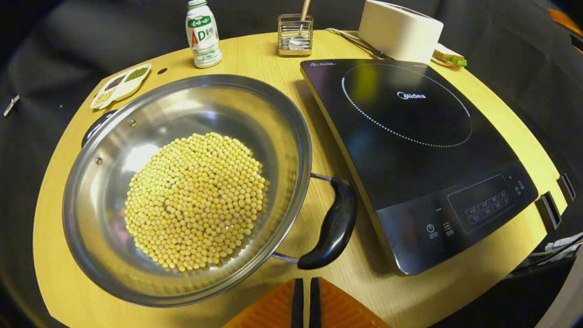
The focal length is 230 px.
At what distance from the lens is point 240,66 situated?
43.0cm

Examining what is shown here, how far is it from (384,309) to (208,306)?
6.70 inches

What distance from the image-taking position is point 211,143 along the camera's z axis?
26.7 centimetres

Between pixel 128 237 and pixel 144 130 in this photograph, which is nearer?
pixel 128 237

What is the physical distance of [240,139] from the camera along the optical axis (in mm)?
266

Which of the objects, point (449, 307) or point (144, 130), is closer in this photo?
point (449, 307)

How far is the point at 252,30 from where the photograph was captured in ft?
2.011

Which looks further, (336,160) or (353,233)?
(336,160)

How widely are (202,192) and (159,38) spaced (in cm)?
68.5

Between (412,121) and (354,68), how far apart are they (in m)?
0.145

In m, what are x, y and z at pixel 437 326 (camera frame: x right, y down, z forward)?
(0.149, 0.188, 0.127)

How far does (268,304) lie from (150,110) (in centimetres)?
28.6

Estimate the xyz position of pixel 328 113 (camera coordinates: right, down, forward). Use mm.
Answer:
(41, -66, 245)

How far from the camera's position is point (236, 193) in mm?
225

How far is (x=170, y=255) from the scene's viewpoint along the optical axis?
0.179m

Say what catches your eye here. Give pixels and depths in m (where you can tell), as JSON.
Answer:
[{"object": "pot", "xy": [100, 231]}, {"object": "induction cooktop", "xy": [417, 155], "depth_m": 0.206}]

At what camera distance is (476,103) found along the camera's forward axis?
33.9cm

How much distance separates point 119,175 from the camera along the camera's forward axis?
0.223 m
